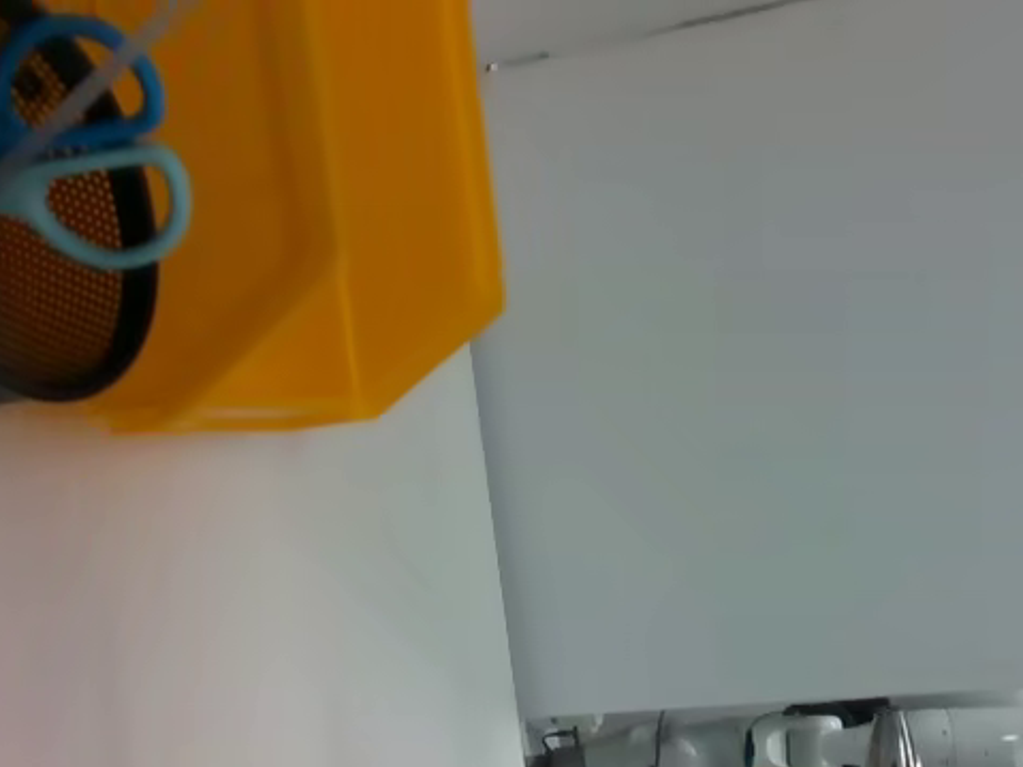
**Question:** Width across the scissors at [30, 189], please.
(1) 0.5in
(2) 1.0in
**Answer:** (2)

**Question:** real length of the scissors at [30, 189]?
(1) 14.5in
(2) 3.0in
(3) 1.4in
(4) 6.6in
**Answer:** (3)

